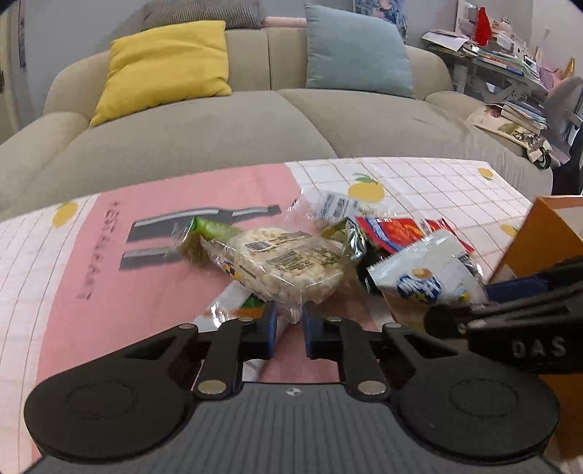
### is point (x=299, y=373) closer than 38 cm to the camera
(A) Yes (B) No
(A)

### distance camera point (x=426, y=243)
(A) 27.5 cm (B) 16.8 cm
(B)

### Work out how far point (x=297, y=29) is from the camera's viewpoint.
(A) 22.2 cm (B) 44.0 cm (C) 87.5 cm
(C)

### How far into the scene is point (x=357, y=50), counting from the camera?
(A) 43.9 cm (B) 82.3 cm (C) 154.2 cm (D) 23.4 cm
(B)

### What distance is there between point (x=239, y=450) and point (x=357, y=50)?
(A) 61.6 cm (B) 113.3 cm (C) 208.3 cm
(B)

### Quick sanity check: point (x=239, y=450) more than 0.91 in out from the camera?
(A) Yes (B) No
(A)

